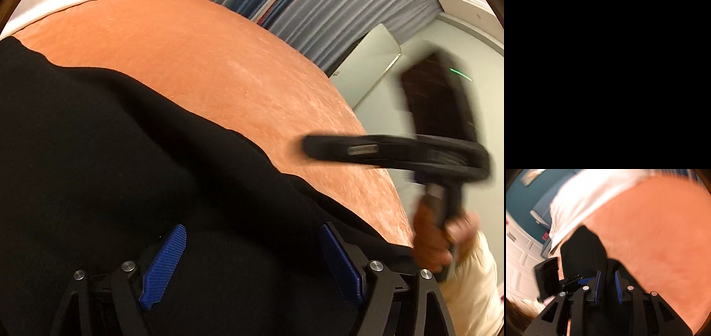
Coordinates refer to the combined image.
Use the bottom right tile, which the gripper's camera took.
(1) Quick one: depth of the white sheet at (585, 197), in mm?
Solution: about 537mm
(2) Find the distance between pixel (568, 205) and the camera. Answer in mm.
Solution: about 582mm
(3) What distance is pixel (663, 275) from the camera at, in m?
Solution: about 0.128m
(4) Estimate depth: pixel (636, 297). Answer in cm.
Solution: about 6.4cm
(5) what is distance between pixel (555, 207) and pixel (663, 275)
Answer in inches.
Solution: about 41.0in
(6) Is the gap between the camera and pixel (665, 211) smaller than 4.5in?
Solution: no
